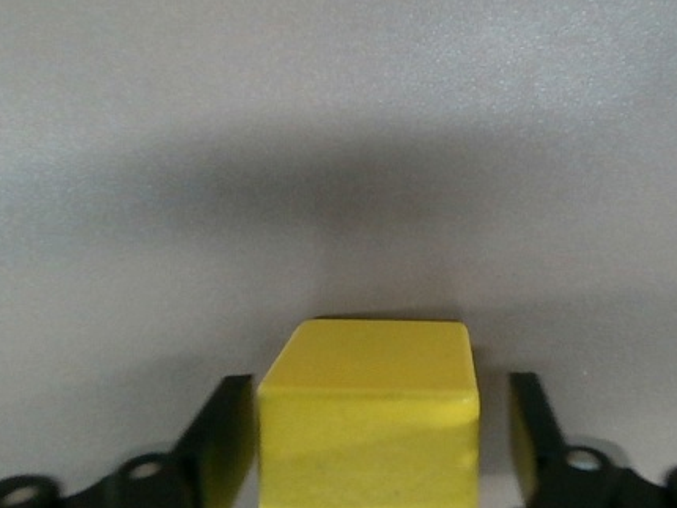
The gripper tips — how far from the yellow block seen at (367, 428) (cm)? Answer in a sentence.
The distance from the fingertips to the yellow block seen at (367, 428) is 3.2 cm.
